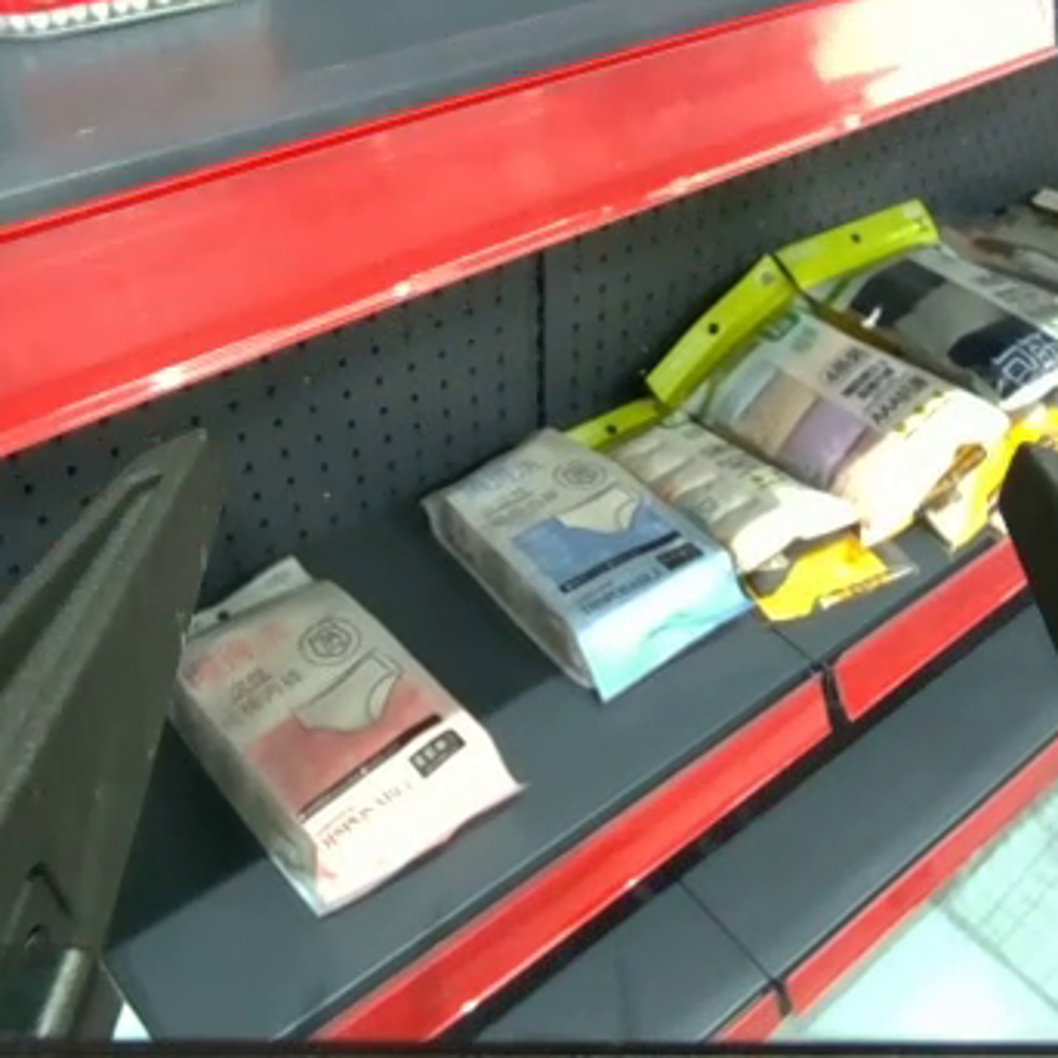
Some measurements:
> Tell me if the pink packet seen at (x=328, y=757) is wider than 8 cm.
Yes
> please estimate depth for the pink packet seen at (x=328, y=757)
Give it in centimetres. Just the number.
56.6
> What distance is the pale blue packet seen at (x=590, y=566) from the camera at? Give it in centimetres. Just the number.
65.2
